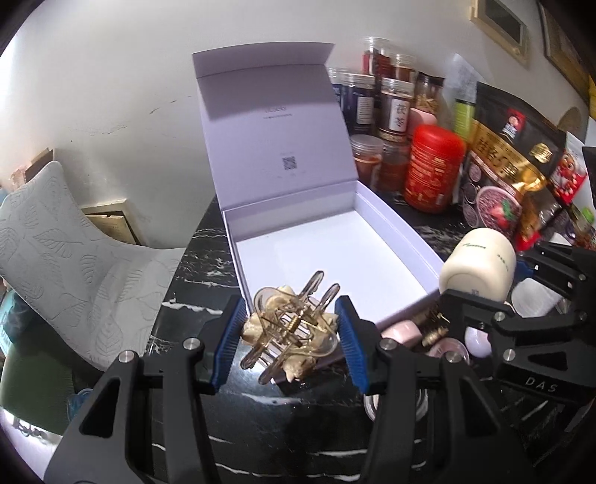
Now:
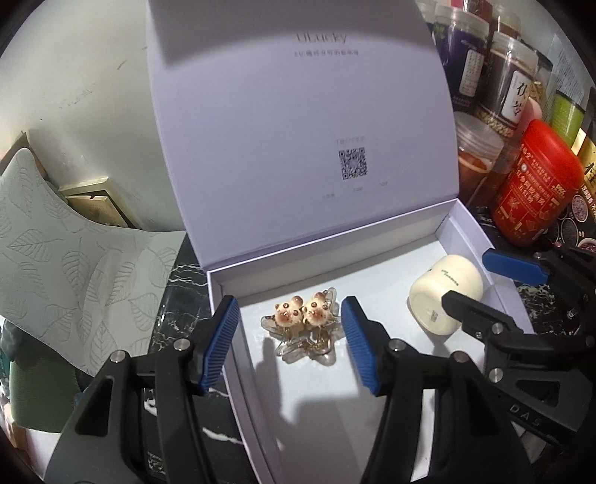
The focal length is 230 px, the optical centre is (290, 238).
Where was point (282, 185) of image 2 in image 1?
[258, 172]
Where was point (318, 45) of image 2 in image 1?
[273, 113]
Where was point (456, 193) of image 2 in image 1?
[357, 177]
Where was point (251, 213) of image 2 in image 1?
[245, 184]
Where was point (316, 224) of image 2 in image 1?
[274, 190]
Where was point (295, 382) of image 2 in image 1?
[266, 274]
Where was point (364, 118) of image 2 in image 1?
[294, 143]
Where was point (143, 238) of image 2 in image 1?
[150, 253]
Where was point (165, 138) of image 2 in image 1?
[209, 151]
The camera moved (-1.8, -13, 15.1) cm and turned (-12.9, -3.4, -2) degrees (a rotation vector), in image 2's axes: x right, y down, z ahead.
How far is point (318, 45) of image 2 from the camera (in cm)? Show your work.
In image 1: (273, 113)
Lens distortion: too large to triangulate
Estimated depth ≈ 10.5 cm
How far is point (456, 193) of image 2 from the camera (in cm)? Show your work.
In image 1: (357, 177)
Lens distortion: too large to triangulate
Estimated depth ≈ 16.5 cm
